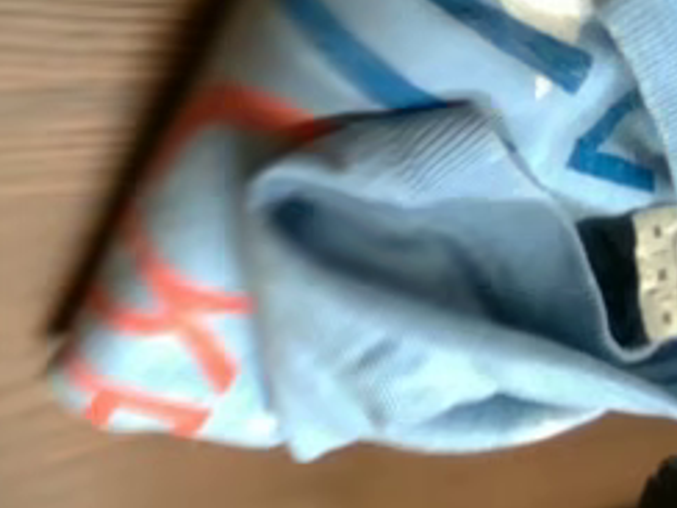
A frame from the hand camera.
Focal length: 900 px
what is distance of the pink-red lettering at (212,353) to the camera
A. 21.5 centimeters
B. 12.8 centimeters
A.
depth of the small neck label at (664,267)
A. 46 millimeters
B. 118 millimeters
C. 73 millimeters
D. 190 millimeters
D.
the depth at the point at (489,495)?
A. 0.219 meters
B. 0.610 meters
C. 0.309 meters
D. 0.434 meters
D.
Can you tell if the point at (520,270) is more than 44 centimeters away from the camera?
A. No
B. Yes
A.
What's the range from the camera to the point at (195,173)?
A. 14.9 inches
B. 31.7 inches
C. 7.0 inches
C.
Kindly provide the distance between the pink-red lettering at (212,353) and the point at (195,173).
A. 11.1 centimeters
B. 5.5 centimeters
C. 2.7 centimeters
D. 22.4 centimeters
B.
